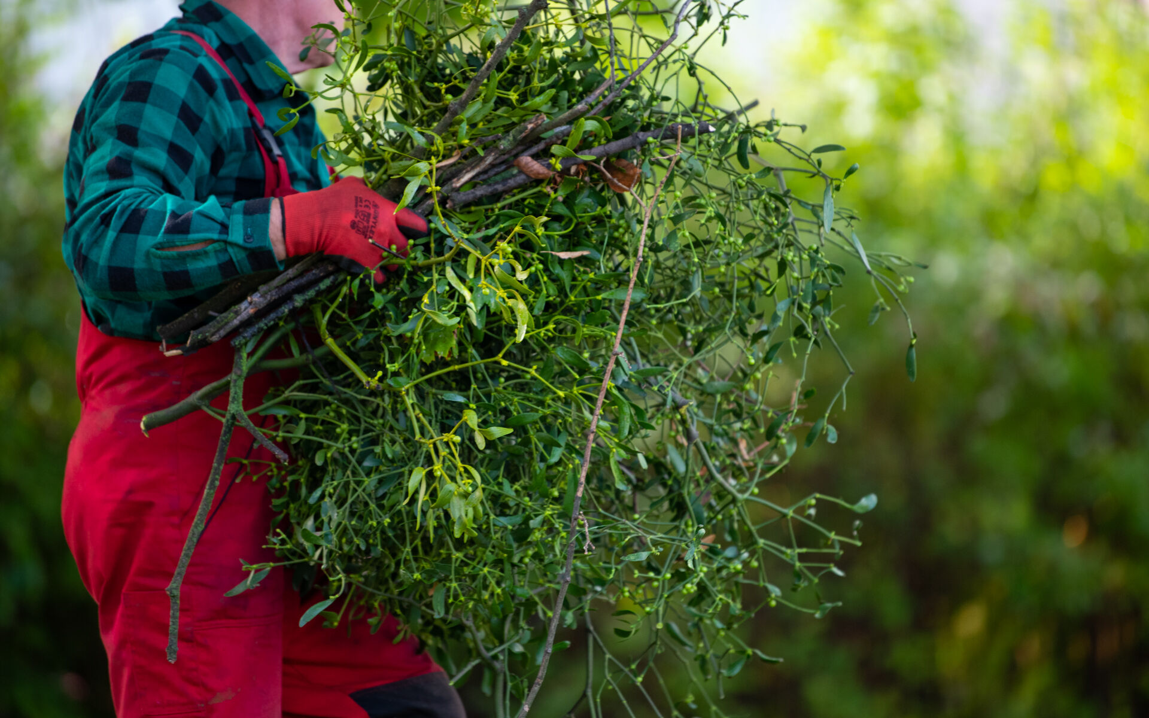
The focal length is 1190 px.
Query: Is it more than 1.1 metres from the camera to the thin twig located at (206, 500)?
A: No B: Yes
Result: B: Yes
Query: Distance between the red overalls located at (154, 525) and the surface at (395, 234) please
A: 0.4 metres B: 0.6 metres
Result: B: 0.6 metres
Query: Find the real distance, not the image one, between the plaid shirt sleeve located at (161, 183) and the bare branch located at (592, 152).
A: 0.9 metres B: 0.6 metres
Result: B: 0.6 metres
Query: What is the depth value of the shirt cuff located at (252, 237)?
A: 8.3 metres B: 4.8 metres C: 1.6 metres D: 2.8 metres
Result: C: 1.6 metres
